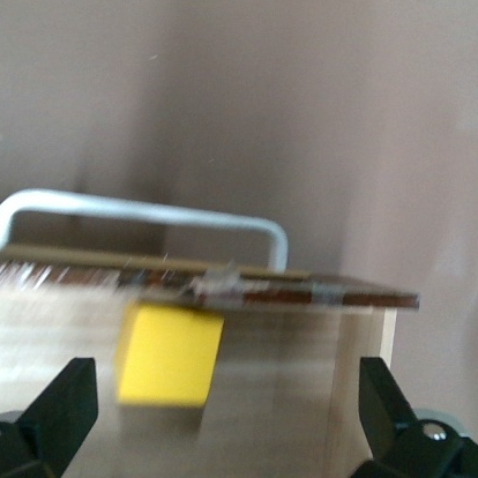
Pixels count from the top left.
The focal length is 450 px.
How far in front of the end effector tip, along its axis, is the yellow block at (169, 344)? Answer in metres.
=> about 0.081 metres
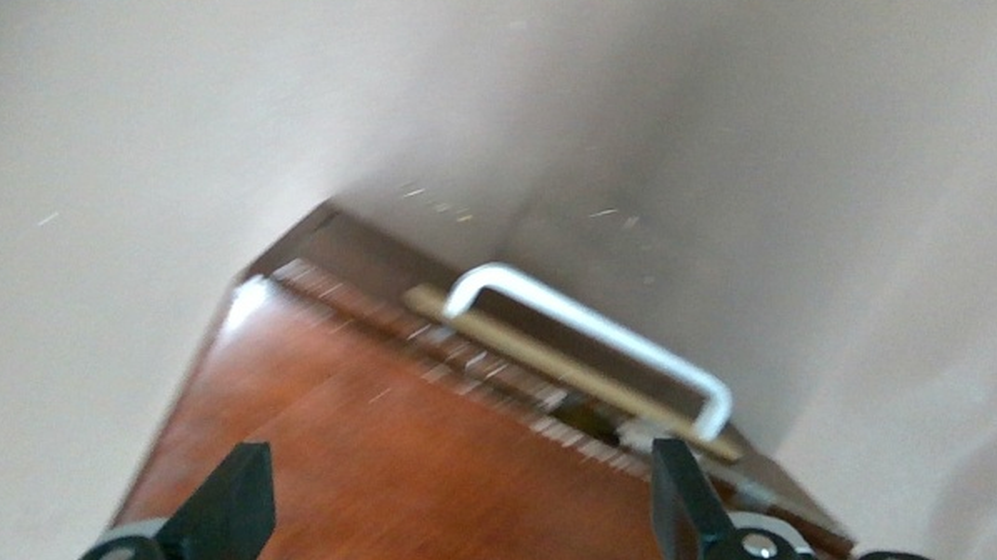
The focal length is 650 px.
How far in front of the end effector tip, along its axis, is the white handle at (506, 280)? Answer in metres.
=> about 0.172 metres
